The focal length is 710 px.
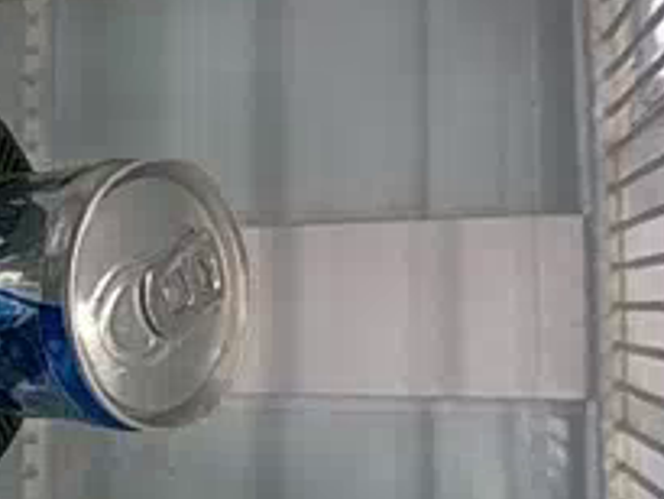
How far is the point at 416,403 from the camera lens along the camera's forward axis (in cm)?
35.4

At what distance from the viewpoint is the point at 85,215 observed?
0.12 meters

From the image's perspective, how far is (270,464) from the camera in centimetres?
36.2

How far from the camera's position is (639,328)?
29.8 centimetres

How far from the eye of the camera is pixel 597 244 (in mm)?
328

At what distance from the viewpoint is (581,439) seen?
0.35 meters

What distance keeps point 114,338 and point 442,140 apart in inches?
10.36

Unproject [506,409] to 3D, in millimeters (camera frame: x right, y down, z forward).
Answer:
(83, 78, 350)

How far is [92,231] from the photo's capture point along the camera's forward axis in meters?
0.12

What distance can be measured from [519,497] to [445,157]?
16.9 centimetres

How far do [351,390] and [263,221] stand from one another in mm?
97

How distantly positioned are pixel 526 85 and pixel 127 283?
27.8 cm

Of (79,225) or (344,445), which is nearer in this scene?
(79,225)

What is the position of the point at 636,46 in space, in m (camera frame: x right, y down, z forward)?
(0.121, -0.081, 0.303)

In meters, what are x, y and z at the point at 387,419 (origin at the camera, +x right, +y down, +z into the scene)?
(0.027, 0.086, 0.357)

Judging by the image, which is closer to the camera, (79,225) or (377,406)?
(79,225)

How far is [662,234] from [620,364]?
0.07m

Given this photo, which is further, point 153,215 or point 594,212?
point 594,212

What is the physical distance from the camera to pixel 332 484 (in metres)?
0.36

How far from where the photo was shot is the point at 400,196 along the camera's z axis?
1.180 ft

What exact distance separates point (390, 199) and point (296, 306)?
2.81 inches
